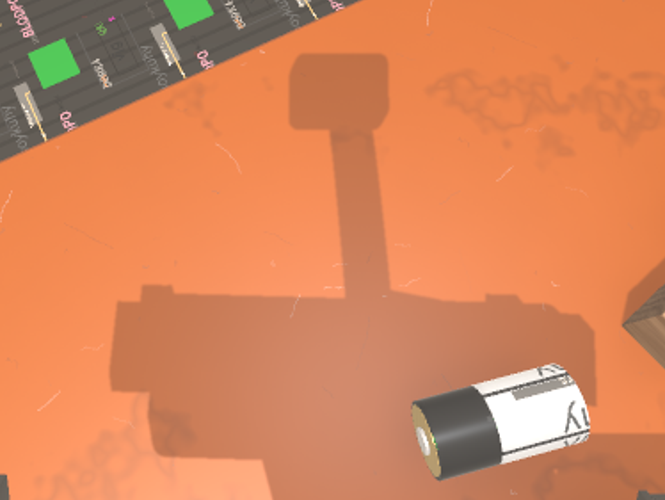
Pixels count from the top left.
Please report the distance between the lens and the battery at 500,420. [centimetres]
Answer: 21.1
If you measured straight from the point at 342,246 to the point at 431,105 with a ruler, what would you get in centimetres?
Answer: 7.0
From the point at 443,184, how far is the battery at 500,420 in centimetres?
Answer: 9.2
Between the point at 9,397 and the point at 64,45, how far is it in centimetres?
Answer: 120.2
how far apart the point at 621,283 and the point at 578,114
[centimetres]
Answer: 7.0
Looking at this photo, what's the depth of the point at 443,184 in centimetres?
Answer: 25.8
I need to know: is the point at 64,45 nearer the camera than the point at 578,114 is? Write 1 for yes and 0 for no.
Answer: 0
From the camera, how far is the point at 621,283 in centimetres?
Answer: 25.4
